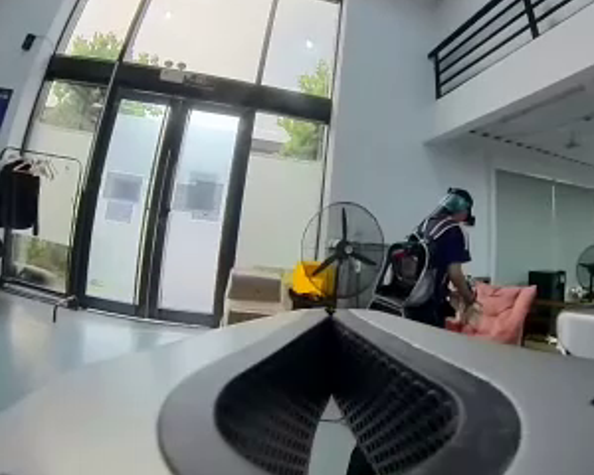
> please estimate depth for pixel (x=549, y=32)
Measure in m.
1.458 m
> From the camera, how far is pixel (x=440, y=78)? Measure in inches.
127.9 in
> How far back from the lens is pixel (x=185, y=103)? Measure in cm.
310.8 cm
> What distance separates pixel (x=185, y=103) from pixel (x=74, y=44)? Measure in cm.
172.5 cm
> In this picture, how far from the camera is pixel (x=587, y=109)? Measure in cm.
212.5 cm
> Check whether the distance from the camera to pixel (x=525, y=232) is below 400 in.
Yes
